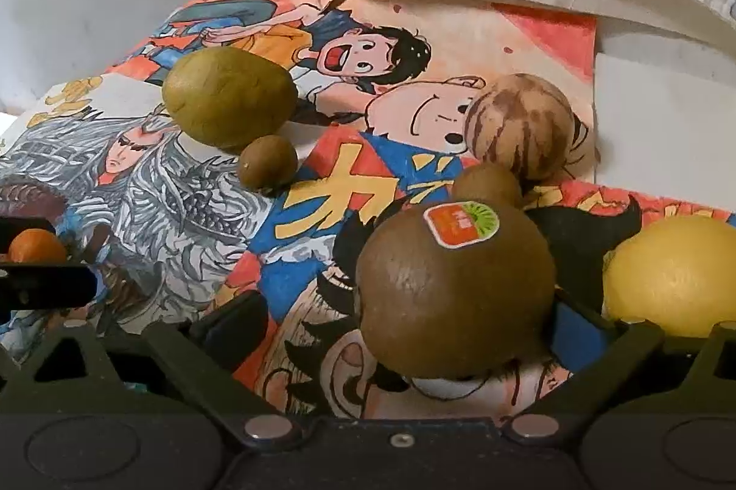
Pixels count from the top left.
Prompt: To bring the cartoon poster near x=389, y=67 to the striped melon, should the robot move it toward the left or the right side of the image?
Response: right

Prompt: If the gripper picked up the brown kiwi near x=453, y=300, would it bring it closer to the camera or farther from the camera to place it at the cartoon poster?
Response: farther

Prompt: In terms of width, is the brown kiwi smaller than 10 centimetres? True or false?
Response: true

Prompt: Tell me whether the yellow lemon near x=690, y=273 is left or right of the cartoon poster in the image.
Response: right

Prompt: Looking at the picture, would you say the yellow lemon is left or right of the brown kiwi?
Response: right

